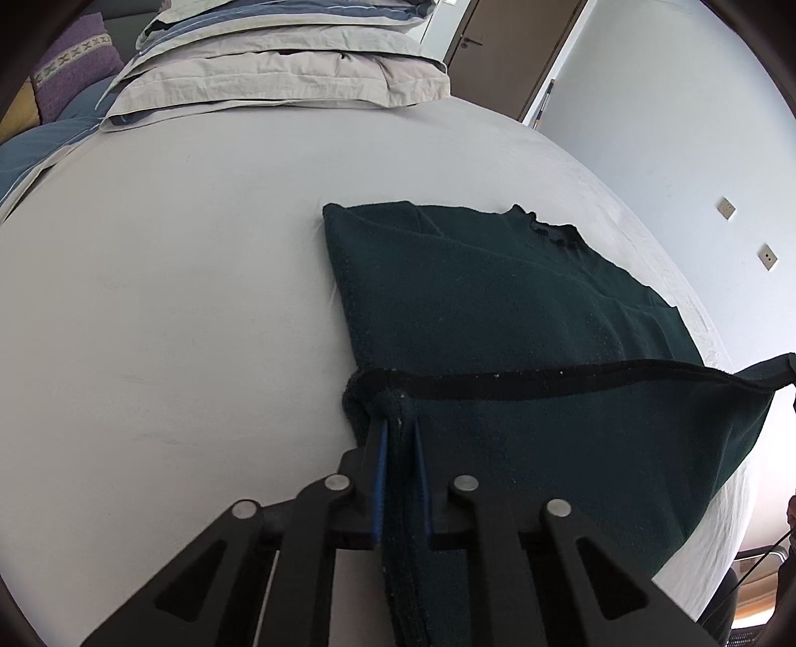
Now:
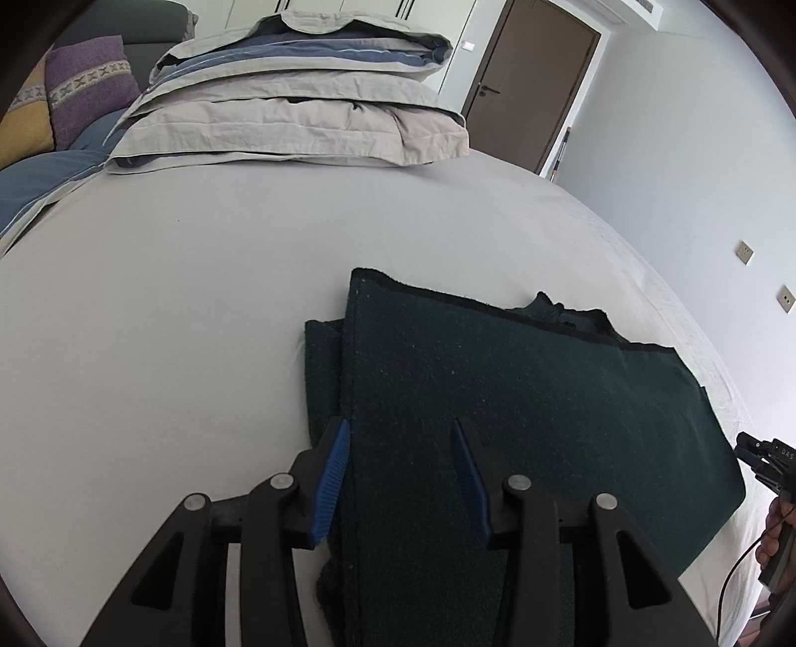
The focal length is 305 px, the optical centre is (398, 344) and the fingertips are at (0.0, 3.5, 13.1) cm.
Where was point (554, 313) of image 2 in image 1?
[527, 221]
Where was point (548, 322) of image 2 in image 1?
[522, 229]
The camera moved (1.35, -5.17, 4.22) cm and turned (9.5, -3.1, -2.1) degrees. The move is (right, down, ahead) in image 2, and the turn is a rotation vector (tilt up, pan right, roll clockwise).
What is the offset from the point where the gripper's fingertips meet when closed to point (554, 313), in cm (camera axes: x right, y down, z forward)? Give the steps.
Match in image 1: (527, 221)
Lens distortion: too large to triangulate
Depth by eye ≈ 26.8 cm
Right of the camera ≈ 15.2 cm
Down from the camera ≈ -3.1 cm
From the fingertips = (right, down, depth) − fingertips = (15.2, -3.1, 26.8) − (0.0, 3.5, 13.1) = (15.2, -6.6, 13.7) cm
Between the fingers? no
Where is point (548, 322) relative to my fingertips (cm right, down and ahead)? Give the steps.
Match in image 1: (522, 229)
Lens distortion: too large to triangulate
Depth by eye ≈ 25.8 cm
Right of the camera ≈ 13.9 cm
Down from the camera ≈ -2.1 cm
From the fingertips = (right, down, depth) − fingertips = (13.9, -2.1, 25.8) − (0.0, 3.5, 13.1) = (13.9, -5.6, 12.7) cm
Between the fingers? no
